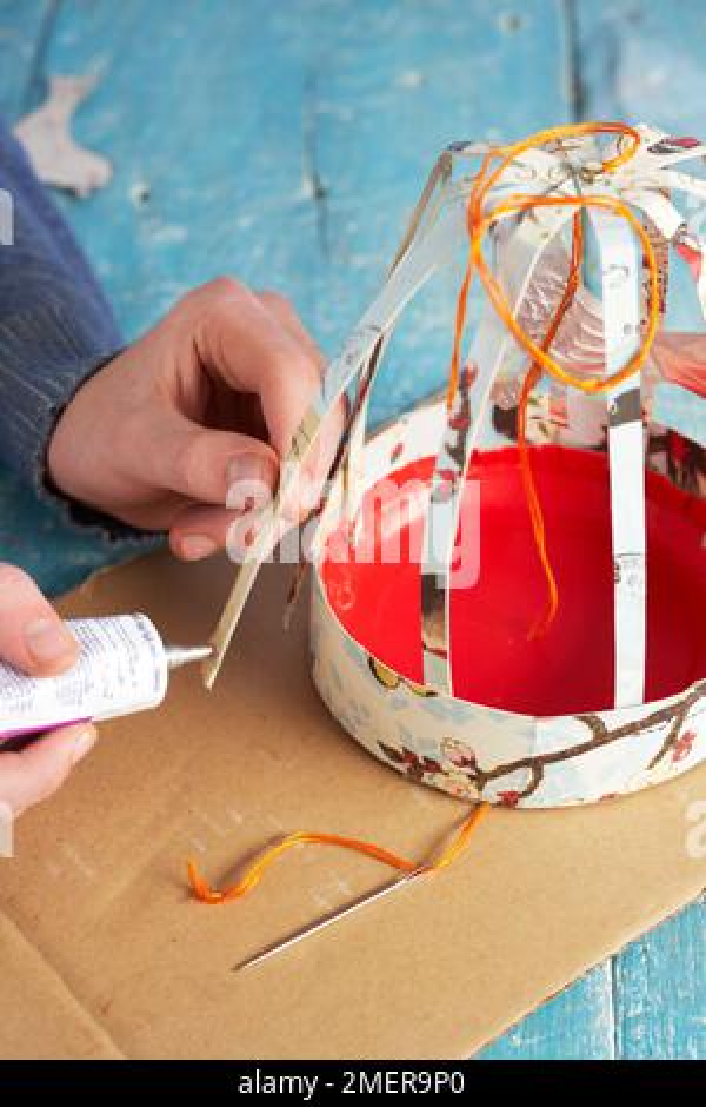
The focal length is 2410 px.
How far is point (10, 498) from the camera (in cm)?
75.9
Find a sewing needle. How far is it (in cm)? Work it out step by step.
Location: (328, 919)
Edge pixels: (234, 971), (427, 870)
Apparent span = √((427 − 234)² + (971 − 870)²) = 218 px
True span ≈ 5.5 cm
Depth = focal length × true span / apparent span = 2410 × 5.5 / 218 = 60.8 cm
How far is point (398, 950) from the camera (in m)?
0.60
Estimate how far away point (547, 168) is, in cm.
59.7
